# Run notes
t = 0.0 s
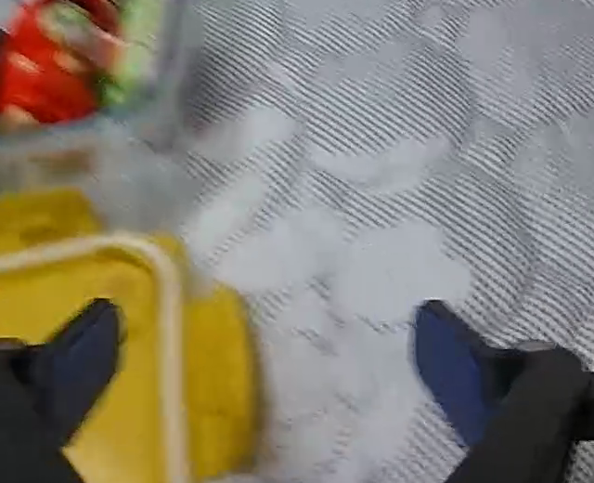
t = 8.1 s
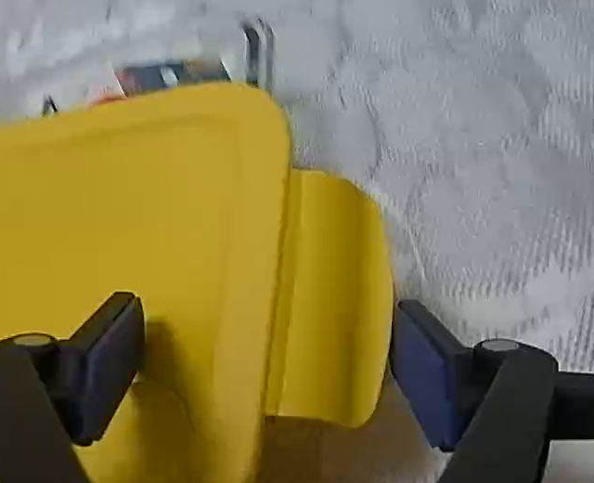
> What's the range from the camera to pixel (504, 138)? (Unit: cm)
25.4 cm.
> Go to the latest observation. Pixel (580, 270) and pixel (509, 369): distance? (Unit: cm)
13.1 cm.
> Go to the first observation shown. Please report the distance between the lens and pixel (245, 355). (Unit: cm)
22.9 cm.
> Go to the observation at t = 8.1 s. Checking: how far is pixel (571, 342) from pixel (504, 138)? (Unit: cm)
9.1 cm.
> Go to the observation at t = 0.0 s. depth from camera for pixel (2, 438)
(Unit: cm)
7.3 cm.
